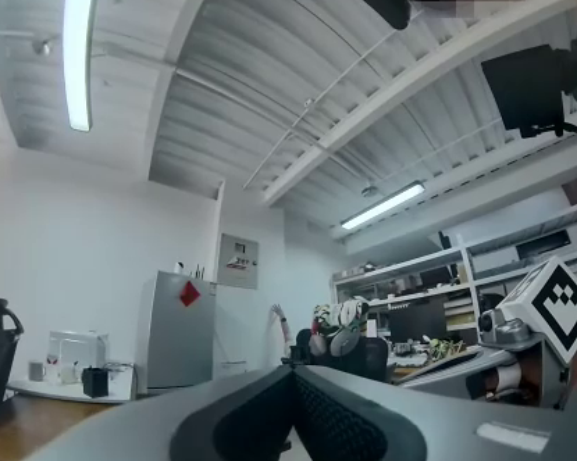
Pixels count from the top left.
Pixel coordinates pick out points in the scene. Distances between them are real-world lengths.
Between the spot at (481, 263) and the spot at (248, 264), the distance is 4.00 m.
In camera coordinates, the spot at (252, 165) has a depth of 2.53 m.
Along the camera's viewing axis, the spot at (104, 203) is 1.81 m out.
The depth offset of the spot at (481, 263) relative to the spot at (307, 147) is 0.65 m.
